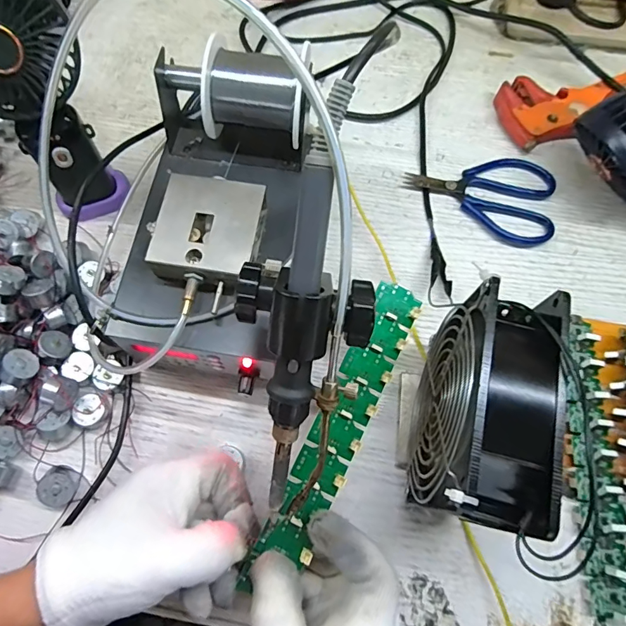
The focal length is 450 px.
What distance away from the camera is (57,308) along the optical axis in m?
0.324

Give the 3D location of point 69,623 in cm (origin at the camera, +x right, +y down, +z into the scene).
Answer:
(-11.8, 14.9, 21.0)

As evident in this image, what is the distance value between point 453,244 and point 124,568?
0.328 m

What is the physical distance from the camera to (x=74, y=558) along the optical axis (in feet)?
0.717

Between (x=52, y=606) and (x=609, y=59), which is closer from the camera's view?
(x=52, y=606)

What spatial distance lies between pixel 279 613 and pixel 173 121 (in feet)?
1.038

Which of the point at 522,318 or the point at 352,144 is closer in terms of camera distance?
the point at 522,318

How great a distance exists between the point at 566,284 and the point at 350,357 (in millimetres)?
215

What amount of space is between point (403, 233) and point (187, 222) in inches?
7.65

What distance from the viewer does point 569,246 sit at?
392 millimetres

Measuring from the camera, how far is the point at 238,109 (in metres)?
0.293

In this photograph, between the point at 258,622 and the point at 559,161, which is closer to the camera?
the point at 258,622

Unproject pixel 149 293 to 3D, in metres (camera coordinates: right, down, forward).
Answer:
(-0.108, -0.013, 0.287)

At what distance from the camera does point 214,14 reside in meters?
0.472

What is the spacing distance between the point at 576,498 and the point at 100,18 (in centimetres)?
61.1

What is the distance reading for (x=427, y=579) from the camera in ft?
0.988

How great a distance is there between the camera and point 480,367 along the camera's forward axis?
22.2 cm

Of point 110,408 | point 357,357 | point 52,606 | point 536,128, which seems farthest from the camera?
point 536,128

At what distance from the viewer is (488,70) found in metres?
0.456

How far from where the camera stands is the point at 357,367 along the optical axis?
27.7 cm

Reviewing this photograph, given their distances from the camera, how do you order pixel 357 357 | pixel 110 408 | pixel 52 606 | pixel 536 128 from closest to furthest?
pixel 52 606
pixel 357 357
pixel 110 408
pixel 536 128

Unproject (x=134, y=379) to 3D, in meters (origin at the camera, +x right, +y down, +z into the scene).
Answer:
(-0.136, 0.050, 0.331)

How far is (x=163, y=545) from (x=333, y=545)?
8.7 centimetres
